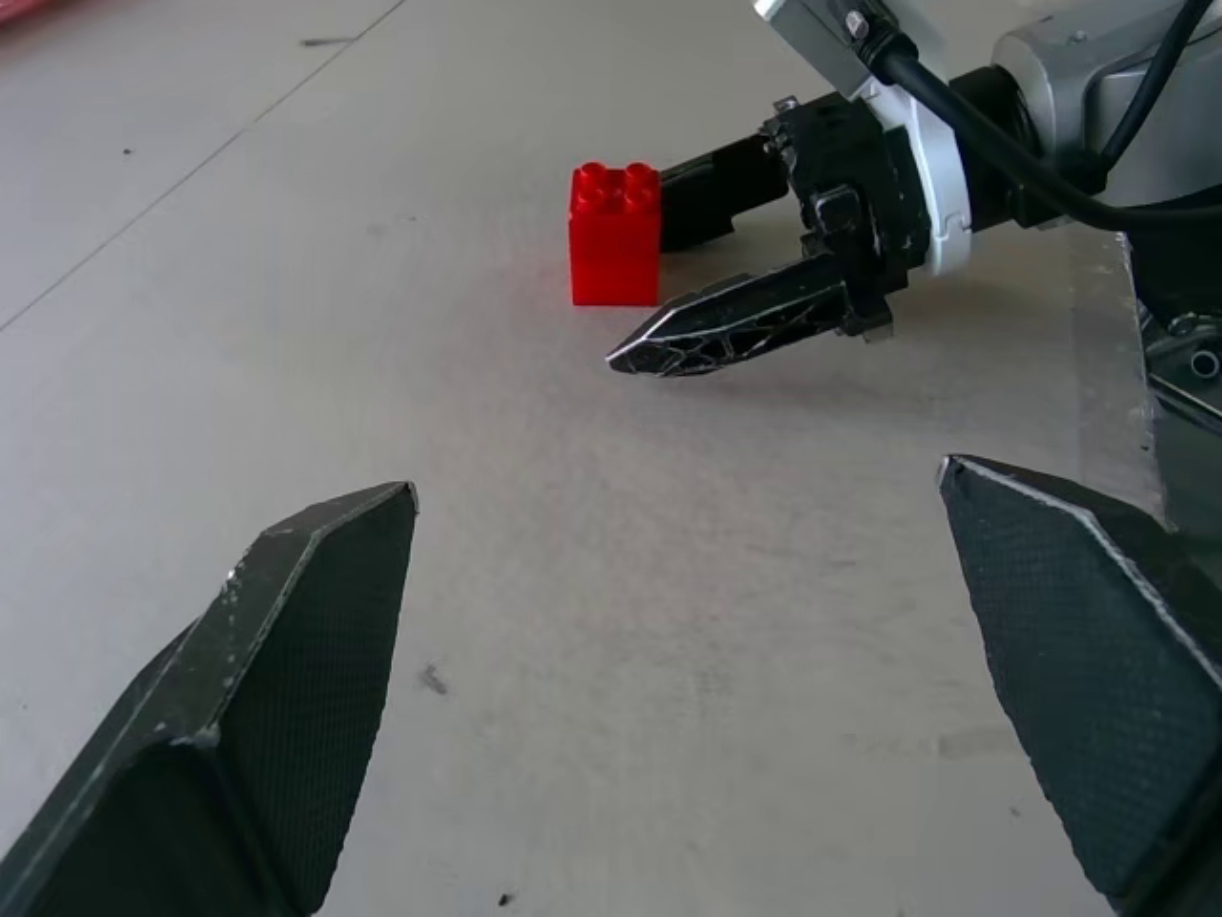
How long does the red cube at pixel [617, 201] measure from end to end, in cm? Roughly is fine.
approximately 4 centimeters
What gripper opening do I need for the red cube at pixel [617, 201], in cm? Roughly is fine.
approximately 3 centimeters
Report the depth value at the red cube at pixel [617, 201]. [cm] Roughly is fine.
approximately 25 centimeters
